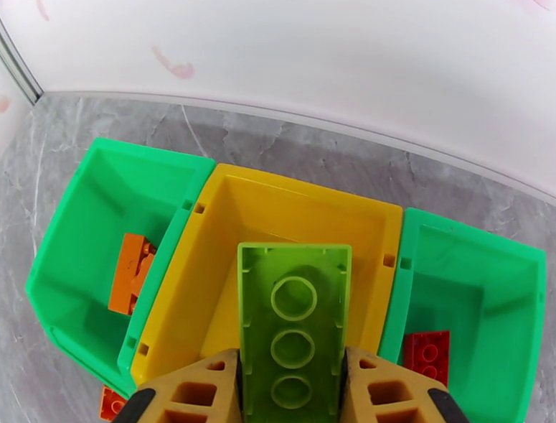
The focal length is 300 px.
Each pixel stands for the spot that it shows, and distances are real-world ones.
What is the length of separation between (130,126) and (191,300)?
0.247 meters

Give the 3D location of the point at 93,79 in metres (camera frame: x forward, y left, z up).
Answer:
(0.366, 0.291, 0.206)

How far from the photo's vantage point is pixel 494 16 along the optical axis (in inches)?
5.57

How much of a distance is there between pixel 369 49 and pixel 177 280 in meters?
0.233

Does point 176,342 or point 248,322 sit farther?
point 176,342

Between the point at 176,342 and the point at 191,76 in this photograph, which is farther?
the point at 191,76

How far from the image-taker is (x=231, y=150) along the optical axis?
290mm

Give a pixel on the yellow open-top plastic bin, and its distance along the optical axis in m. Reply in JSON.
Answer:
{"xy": [300, 189], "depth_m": 0.176}

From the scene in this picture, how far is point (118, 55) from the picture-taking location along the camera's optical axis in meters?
0.313

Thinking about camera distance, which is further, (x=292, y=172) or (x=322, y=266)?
(x=292, y=172)

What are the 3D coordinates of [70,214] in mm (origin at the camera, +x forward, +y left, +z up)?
(193, 164, -2)

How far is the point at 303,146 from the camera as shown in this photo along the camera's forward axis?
0.285 metres

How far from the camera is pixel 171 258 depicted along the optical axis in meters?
0.163

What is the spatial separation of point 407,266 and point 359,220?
4.2cm

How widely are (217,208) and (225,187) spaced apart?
0.047 feet

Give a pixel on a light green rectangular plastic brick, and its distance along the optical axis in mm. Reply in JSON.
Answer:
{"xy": [294, 323], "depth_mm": 83}

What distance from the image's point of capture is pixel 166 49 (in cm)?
29.1

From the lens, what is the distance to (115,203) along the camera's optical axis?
246 millimetres

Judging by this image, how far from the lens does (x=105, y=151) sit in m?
0.208
